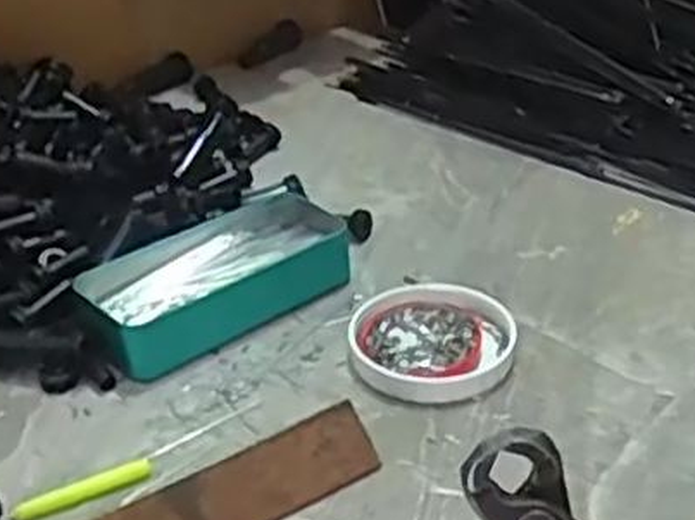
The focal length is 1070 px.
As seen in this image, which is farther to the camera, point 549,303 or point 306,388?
point 549,303

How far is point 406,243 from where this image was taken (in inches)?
27.49

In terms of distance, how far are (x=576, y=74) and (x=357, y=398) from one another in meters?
0.390

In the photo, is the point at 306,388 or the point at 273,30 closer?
the point at 306,388

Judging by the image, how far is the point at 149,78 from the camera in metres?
0.944

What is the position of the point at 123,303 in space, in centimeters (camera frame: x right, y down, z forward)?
(-12.4, 2.5, 60.7)

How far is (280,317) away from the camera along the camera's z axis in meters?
0.630

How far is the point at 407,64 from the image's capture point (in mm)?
915

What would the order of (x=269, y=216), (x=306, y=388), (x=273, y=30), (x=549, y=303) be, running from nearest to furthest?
(x=306, y=388), (x=549, y=303), (x=269, y=216), (x=273, y=30)

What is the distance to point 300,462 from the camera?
0.499 metres

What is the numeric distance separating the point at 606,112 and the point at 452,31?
17.5 centimetres

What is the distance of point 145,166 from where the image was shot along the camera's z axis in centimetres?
74.3

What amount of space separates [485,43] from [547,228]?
242mm

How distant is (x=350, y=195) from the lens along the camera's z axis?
0.761 meters

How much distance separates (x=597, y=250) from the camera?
26.94 inches

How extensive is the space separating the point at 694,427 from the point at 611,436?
0.045 m

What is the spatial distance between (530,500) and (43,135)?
0.545 meters

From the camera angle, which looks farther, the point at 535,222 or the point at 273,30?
the point at 273,30

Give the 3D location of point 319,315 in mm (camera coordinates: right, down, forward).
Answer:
(-16, 33, 636)

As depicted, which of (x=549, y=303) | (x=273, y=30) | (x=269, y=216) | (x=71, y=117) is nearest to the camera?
(x=549, y=303)

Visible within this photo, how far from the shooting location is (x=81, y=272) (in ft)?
2.037

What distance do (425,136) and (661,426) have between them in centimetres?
37.5

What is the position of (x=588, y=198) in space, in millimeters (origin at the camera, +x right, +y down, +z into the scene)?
(170, -43, 749)
